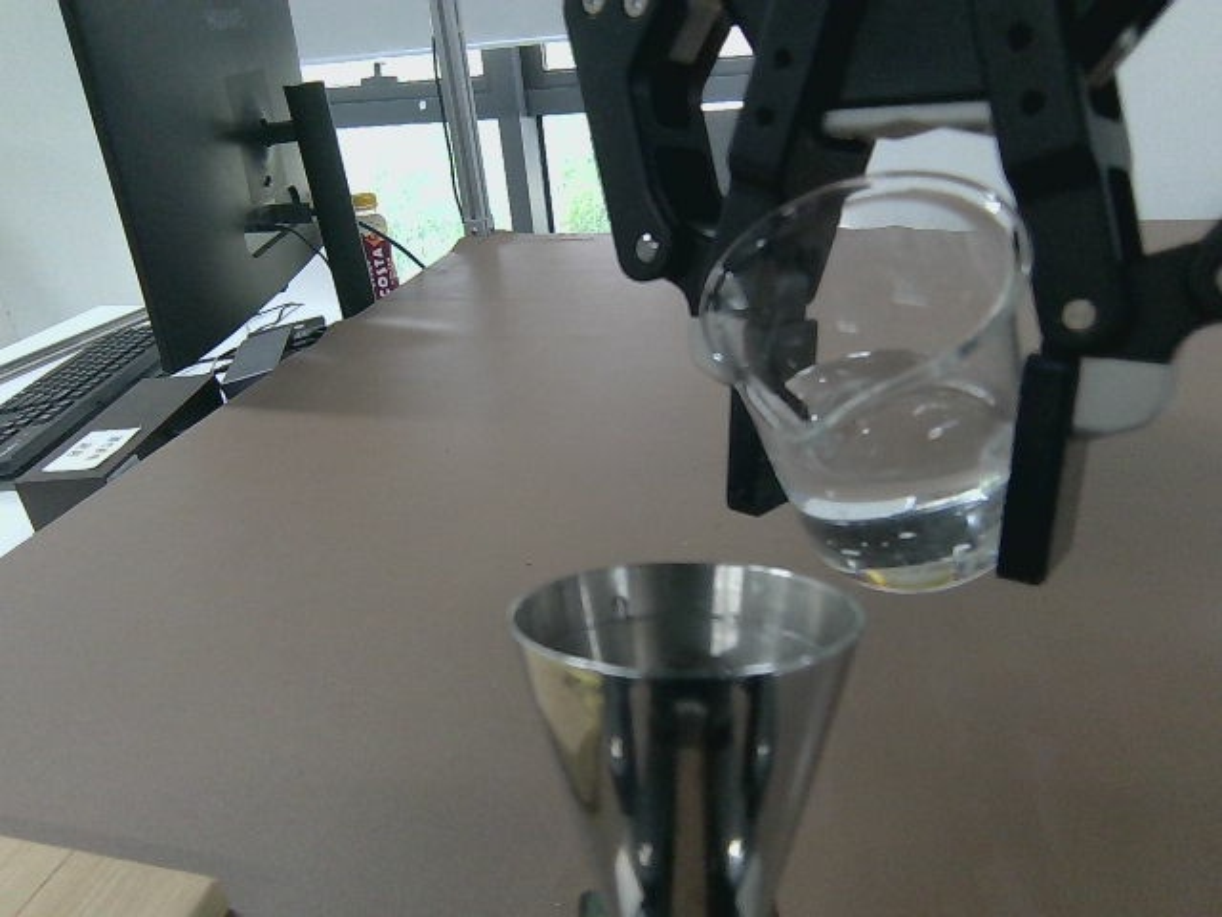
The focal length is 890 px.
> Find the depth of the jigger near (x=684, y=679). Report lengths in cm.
9.5
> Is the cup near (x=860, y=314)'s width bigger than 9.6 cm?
nope
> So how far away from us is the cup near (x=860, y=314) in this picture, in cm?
13.5
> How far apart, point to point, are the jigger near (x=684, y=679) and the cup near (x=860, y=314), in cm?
6.8
